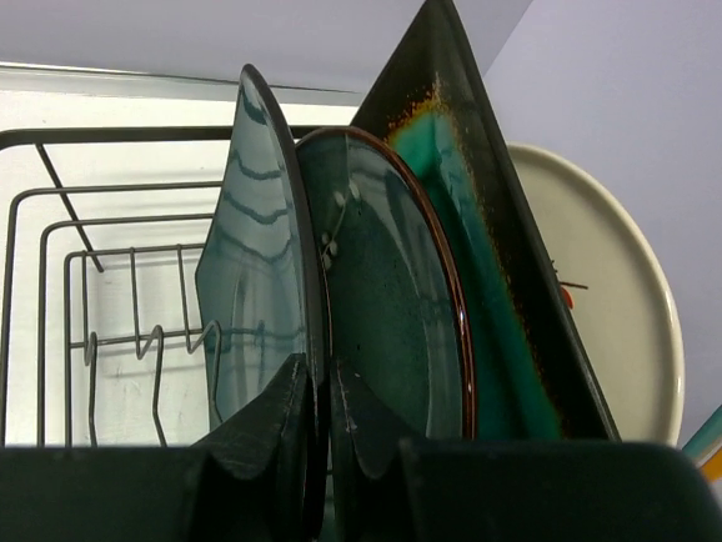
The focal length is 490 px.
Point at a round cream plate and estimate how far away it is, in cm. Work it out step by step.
Position in the image: (615, 290)
Opposite edges: (562, 159), (676, 441)
Span in pixels = sqrt((676 - 562)^2 + (441 - 159)^2) = 304 px
Actual span ≈ 11.4 cm
Depth = focal length * actual span / span in pixels = 490 * 11.4 / 304 = 18.4 cm
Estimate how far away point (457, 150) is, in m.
0.174
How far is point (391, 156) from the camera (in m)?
0.164
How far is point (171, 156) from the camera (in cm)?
38.6
